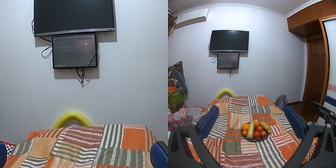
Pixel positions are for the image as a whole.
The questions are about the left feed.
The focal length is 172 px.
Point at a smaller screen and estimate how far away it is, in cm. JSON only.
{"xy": [75, 52], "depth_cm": 142.0}
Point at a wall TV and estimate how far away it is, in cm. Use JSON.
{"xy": [74, 10], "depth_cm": 135.9}
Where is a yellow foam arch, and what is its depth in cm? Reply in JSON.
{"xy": [72, 120], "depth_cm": 158.0}
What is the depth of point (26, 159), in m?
0.707
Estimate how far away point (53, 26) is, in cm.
141.1
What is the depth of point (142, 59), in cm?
141.2
